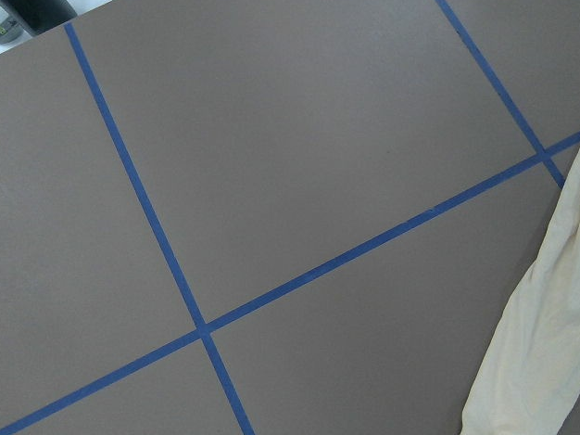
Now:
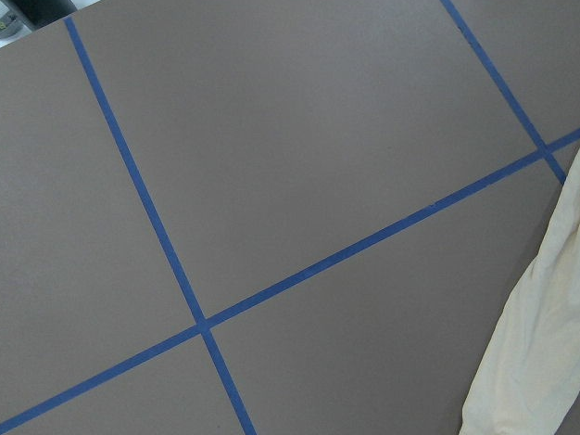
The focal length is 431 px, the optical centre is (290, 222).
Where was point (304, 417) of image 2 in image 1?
[304, 422]
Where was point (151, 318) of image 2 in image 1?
[151, 323]
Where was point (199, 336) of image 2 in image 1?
[199, 340]
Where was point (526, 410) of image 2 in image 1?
[526, 414]
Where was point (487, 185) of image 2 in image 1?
[486, 189]
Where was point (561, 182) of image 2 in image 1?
[559, 186]
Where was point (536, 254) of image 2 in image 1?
[536, 258]
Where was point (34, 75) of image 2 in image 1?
[34, 80]
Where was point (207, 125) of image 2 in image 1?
[206, 130]
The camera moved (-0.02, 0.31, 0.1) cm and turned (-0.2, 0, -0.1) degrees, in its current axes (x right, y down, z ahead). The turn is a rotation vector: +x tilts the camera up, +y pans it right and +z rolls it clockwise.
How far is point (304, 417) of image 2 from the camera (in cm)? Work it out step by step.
Match in image 1: (304, 422)
Lens distortion: small
Corrected for the turn = (304, 422) rotated by (0.2, 0, 0.1) degrees = (304, 420)
Parallax in y = 420 - 417 = 3 px, too small to triangulate
Estimated depth: about 41.7 cm
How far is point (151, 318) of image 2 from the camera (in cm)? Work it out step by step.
Match in image 1: (151, 323)
Lens distortion: small
Corrected for the turn = (151, 323) rotated by (0.2, 0, 0.1) degrees = (151, 321)
Parallax in y = 321 - 318 = 3 px, too small to triangulate
Estimated depth: about 44.1 cm
